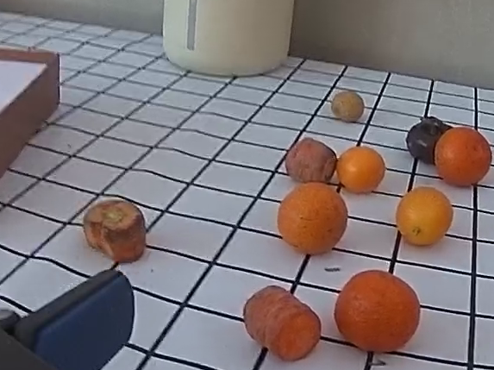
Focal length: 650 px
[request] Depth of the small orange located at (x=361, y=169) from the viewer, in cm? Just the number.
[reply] 43.6
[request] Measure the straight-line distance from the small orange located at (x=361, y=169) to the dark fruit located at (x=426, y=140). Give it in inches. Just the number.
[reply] 3.2
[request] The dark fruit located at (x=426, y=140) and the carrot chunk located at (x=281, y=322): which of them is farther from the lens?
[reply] dark fruit
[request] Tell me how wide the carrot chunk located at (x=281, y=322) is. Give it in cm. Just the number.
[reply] 3.7
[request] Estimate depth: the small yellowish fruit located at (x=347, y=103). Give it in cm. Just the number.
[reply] 55.9
